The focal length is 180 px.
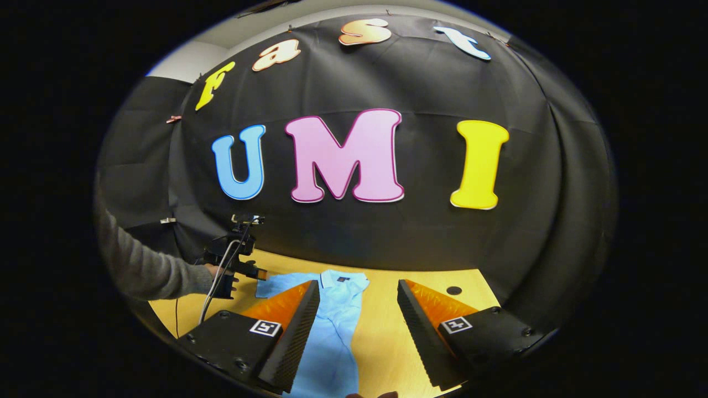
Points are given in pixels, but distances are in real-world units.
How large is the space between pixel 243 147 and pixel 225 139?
0.123 m

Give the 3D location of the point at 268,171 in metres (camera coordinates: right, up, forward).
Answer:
(-0.307, 0.128, 0.567)

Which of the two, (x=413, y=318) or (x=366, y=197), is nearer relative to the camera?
(x=413, y=318)

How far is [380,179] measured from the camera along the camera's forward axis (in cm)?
50.4

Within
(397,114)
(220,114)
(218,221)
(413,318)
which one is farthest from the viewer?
(218,221)

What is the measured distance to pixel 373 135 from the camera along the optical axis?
0.465 metres

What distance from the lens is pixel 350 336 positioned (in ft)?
1.007

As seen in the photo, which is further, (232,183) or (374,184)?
(232,183)

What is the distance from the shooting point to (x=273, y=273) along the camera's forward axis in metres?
0.601

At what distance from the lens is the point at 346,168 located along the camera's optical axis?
0.510 metres

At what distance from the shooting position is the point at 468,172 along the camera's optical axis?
17.06 inches

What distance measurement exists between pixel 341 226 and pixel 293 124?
0.417m

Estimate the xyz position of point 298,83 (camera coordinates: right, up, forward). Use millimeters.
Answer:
(-189, 458, 444)

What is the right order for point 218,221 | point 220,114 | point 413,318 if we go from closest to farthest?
point 413,318, point 220,114, point 218,221

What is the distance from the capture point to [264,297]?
0.439m

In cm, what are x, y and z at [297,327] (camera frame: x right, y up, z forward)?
(-3.3, -8.0, 7.3)

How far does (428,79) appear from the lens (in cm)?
36.3

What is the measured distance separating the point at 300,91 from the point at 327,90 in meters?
0.098

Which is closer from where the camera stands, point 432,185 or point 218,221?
point 432,185

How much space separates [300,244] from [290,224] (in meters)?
0.105

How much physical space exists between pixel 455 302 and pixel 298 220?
59.4 centimetres

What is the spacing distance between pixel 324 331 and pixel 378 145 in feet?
1.885

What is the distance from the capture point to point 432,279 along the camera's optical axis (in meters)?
0.538
